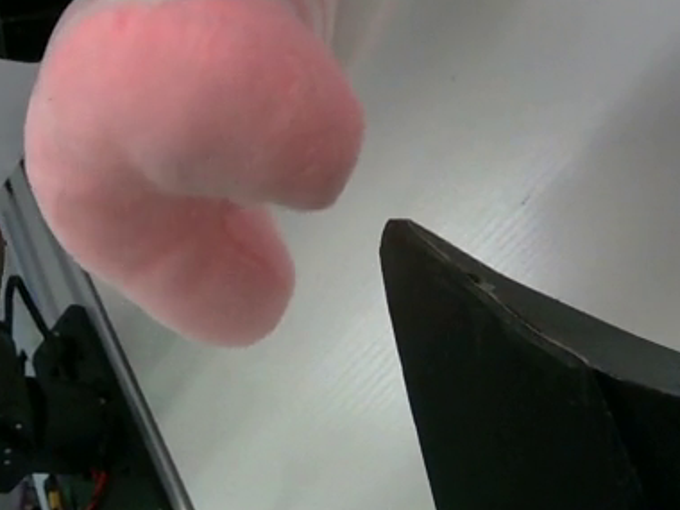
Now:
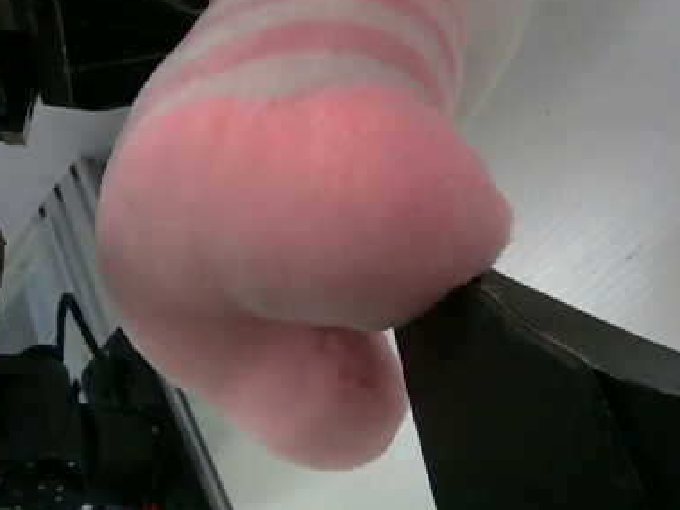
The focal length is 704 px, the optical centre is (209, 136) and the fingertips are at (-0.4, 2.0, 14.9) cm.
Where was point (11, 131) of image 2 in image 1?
out of view
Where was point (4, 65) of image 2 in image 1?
out of view
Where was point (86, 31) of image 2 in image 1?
out of view
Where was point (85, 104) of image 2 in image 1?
[16, 56]
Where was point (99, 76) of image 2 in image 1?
[28, 28]
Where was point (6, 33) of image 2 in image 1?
out of view
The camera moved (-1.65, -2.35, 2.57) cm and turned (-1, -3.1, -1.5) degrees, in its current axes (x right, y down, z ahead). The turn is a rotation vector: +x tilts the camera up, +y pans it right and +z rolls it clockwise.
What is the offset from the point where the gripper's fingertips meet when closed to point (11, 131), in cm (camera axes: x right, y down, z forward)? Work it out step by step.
In image 1: out of view, so can't triangulate
Depth ≈ 19.4 cm
Right of the camera = (x - centre x) × depth / focal length = (11 - 209) × 19.4 / 704 = -5.5 cm
Down from the camera = (y - centre y) × depth / focal length = (131 - 136) × 19.4 / 704 = -0.1 cm
Offset = (right, down, depth) - fingertips = (-5.5, -0.1, 19.4) - (-0.4, 2.0, 14.9) = (-5.1, -2.1, 4.5) cm
Is that point where the fingertips would close? no
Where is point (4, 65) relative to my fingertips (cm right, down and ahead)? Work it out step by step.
In image 1: out of view, so can't triangulate
Depth ≈ 18.2 cm
Right of the camera = (x - centre x) × depth / focal length = (4 - 209) × 18.2 / 704 = -5.3 cm
Down from the camera = (y - centre y) × depth / focal length = (65 - 136) × 18.2 / 704 = -1.8 cm
Offset = (right, down, depth) - fingertips = (-5.3, -1.8, 18.2) - (-0.4, 2.0, 14.9) = (-4.9, -3.8, 3.3) cm
Is that point where the fingertips would close? no
